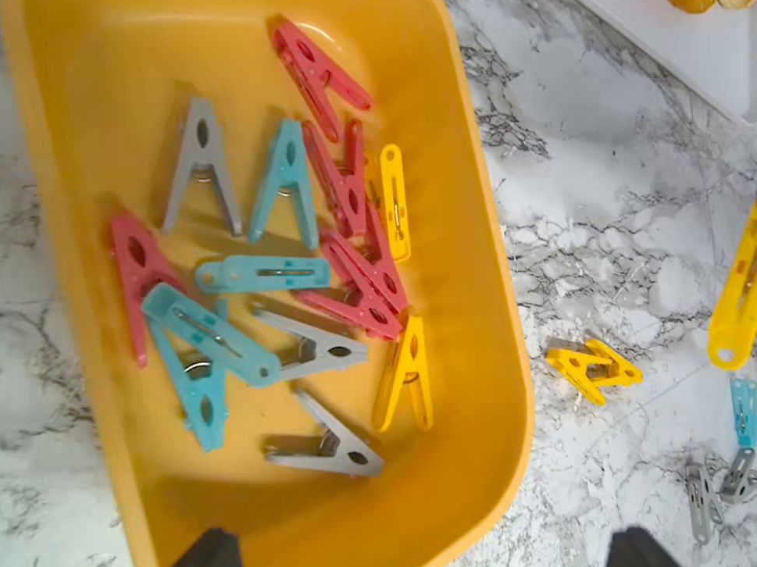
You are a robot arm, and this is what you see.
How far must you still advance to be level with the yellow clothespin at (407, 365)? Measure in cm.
14.6cm forward.
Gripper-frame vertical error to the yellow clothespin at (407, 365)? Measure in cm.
You'd move 7.5cm down.
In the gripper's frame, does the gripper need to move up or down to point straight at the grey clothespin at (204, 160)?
You'd move up.
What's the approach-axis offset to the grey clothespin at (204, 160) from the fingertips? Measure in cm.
Roughly 14.5cm ahead of the tips.
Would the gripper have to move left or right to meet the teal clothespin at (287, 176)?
Left, that's it.
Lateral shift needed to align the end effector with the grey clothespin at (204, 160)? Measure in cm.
Roughly 8.5cm left for the grey clothespin at (204, 160).
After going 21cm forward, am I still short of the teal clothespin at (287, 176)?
no
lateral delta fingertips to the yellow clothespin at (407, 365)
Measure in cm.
About 0.2cm left, I think.
